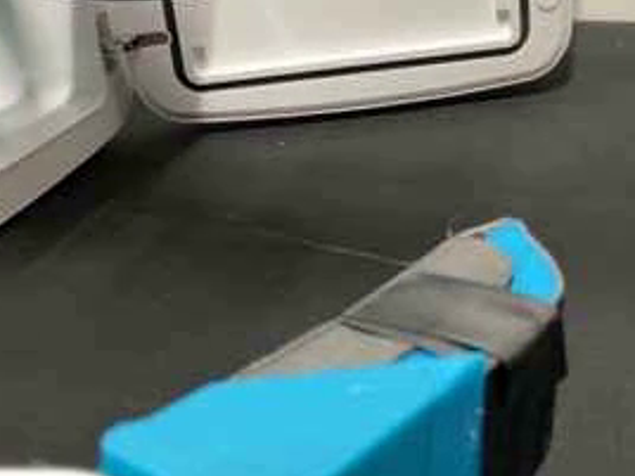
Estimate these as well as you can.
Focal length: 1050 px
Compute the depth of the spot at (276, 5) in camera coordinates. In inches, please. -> 24.6
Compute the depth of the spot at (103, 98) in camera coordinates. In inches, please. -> 24.4
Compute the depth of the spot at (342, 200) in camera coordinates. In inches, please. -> 21.0
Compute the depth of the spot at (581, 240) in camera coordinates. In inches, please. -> 18.4
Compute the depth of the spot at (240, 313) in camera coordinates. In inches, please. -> 17.7
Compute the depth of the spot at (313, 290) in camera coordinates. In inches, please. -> 18.0
